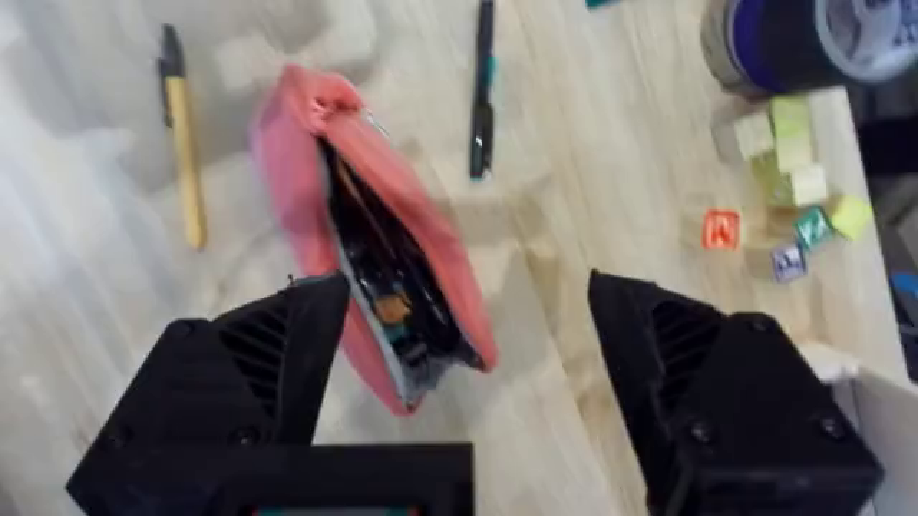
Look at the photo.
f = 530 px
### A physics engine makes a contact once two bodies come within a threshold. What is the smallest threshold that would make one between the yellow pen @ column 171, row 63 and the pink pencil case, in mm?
35

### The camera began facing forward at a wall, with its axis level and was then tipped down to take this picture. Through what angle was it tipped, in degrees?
77

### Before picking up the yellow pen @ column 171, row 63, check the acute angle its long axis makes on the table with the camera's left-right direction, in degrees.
87

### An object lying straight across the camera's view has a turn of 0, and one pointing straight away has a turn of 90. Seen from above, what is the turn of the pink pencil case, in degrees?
66

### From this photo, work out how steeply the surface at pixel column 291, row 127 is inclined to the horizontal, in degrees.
61

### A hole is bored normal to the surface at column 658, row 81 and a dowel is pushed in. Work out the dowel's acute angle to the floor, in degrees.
90

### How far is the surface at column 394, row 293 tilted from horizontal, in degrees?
6

